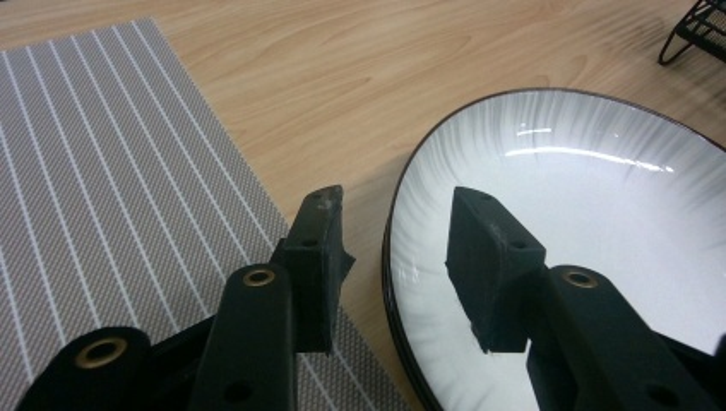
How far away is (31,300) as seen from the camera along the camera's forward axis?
155mm

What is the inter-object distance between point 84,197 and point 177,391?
16.7 centimetres

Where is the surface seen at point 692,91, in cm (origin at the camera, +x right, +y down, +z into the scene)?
(24.7, -8.6, 27.7)

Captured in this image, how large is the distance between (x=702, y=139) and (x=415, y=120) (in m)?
0.142

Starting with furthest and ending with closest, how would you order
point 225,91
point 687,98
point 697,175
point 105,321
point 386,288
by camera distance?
point 687,98 → point 225,91 → point 697,175 → point 105,321 → point 386,288

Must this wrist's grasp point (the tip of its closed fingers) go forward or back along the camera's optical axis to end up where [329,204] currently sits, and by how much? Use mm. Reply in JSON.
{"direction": "back", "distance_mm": 17}

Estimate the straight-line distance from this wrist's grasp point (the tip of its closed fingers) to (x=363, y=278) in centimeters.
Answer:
6.7

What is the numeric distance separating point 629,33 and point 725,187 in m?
0.206

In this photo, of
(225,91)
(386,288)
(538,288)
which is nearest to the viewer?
(538,288)

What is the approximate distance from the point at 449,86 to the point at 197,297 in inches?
7.94

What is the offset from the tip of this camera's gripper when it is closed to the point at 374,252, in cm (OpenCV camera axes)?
(-0.4, 1.5, 6.9)

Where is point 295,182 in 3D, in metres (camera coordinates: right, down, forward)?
(-0.036, -0.013, 0.200)

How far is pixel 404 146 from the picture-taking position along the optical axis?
22.1cm

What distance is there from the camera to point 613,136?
0.188m

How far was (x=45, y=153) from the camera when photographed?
19.4cm

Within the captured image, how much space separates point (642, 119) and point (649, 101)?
0.115m

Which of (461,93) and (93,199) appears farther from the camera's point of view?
(461,93)

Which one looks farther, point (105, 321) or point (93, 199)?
point (93, 199)

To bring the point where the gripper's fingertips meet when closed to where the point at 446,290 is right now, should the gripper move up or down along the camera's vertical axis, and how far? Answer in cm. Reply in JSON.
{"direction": "down", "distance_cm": 2.7}

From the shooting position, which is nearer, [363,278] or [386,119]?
[363,278]

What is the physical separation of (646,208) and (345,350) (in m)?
0.166

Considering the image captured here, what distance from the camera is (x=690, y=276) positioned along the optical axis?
0.175m

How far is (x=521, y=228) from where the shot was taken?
8.1cm

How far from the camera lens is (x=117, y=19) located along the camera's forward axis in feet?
0.849

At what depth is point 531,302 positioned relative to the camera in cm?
7.6

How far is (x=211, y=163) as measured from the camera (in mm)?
201

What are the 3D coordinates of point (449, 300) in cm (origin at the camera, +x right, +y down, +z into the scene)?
(3.5, 3.8, 15.0)
